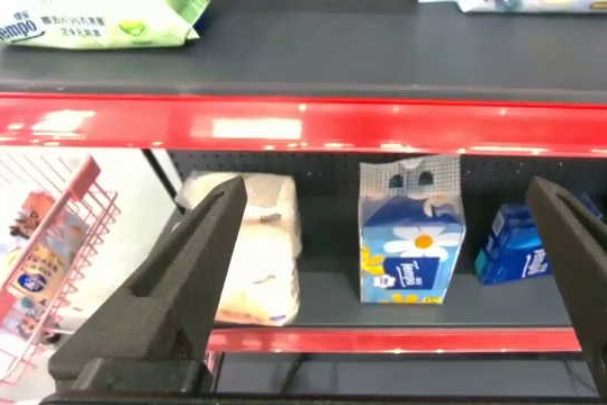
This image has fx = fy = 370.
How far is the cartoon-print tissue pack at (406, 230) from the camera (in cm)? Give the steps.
True size ≈ 13.2 cm
Edges: (360, 230), (464, 230)
Size in pixels = 464 - 360 = 104 px
Distance from the camera = focal length × true size / size in pixels = 370 × 13.2 / 104 = 47.0 cm
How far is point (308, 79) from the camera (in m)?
0.285
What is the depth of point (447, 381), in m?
0.897
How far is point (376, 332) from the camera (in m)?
0.583
